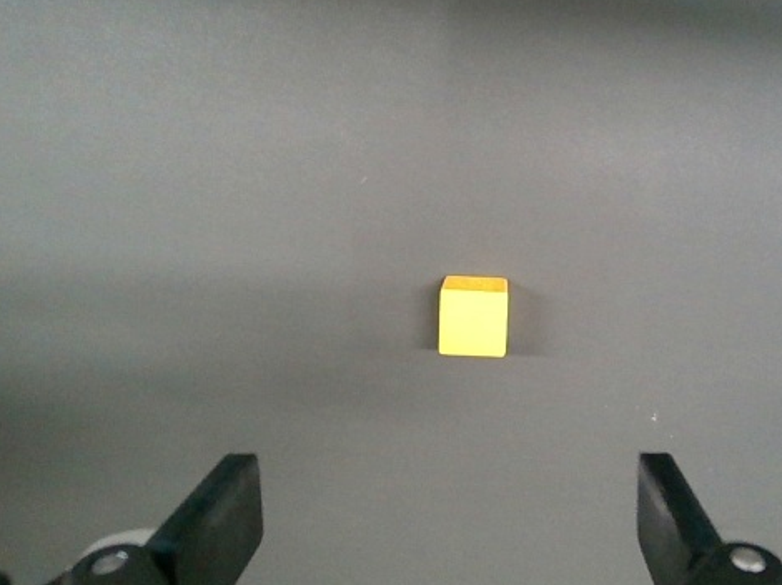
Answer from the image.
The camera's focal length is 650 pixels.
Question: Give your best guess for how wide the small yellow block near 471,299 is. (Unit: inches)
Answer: 1.9 inches

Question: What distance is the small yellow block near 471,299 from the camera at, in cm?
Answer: 47.5 centimetres

